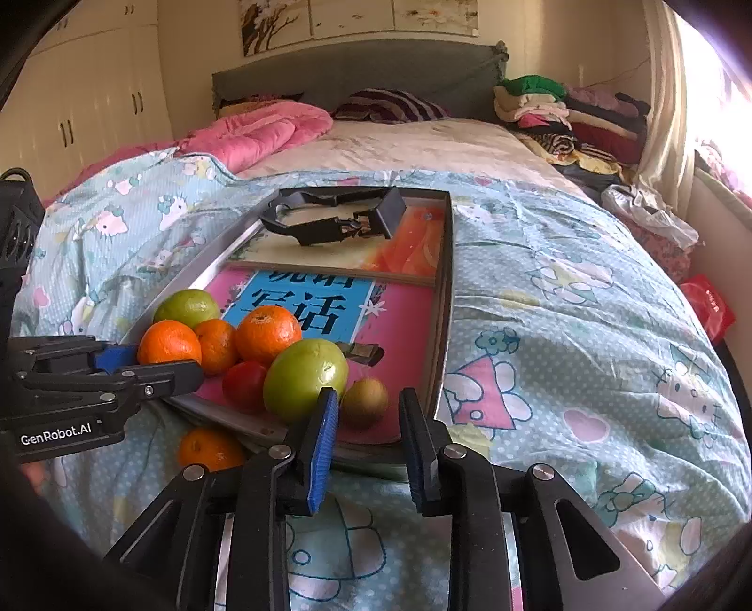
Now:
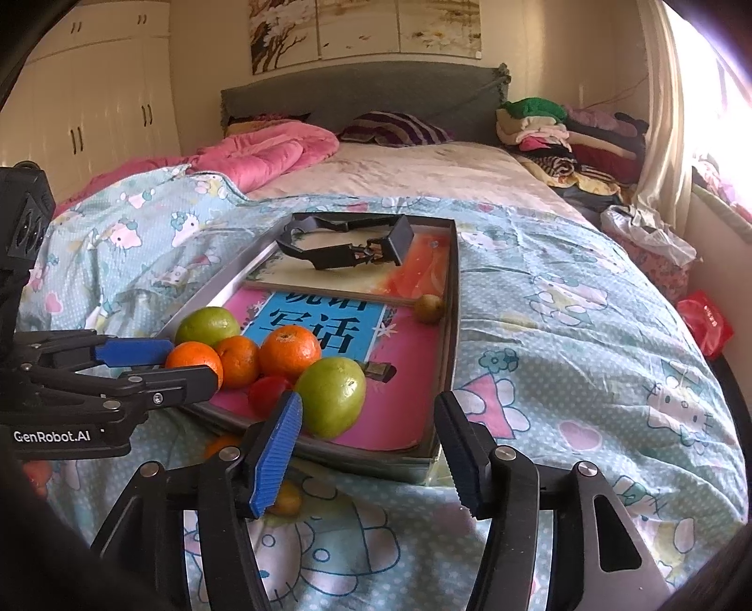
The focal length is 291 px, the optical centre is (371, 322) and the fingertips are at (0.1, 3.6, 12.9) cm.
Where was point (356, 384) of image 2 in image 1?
[333, 369]
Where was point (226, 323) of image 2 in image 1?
[204, 305]
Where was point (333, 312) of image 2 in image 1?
[318, 290]
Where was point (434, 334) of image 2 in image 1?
[426, 312]
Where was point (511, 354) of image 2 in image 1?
[511, 334]
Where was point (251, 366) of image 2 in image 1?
[227, 351]
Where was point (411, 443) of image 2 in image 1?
[397, 437]
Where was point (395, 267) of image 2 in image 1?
[385, 241]
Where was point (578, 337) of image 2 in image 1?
[584, 316]
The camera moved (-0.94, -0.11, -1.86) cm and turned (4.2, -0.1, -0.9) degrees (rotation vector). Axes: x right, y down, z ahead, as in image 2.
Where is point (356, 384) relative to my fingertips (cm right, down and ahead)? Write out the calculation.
Same point in image 1: (333, 369)
Lens distortion: small
Without the rotation = (333, 369) rotated by (-4.2, 0.1, 0.9) degrees = (332, 391)
Shift in x = 332 - 356 = -24 px
Pixels from centre = 332 - 371 = -39 px
Depth = (focal length × move right - pixels from centre × move ahead) / shift = (291 × (-0.94) - (-39) × (-1.86)) / (-24) = (-273.54 - 72.54) / (-24) = -346.08 / (-24) = 14.4 cm
Right of the camera = (x - centre x) × depth / focal length = (356 - 371) × 14.4 / 291 = -0.7 cm
Down from the camera = (y - centre y) × depth / focal length = (384 - 322) × 14.4 / 291 = 3.1 cm
Offset = (right, down, depth) - fingertips = (-0.7, 3.1, 14.4) - (0.1, 3.6, 12.9) = (-0.8, -0.5, 1.5) cm
Would the fingertips close on that exact spot? no
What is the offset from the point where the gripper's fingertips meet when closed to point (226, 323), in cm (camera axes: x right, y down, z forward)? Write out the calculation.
Same point in image 1: (204, 305)
Lens distortion: too large to triangulate
Depth by eye ≈ 20.2 cm
Right of the camera ≈ -11.1 cm
Down from the camera ≈ 0.1 cm
Offset = (right, down, depth) - fingertips = (-11.1, 0.1, 20.2) - (0.1, 3.6, 12.9) = (-11.2, -3.5, 7.3) cm
Would the fingertips close on that exact spot? no
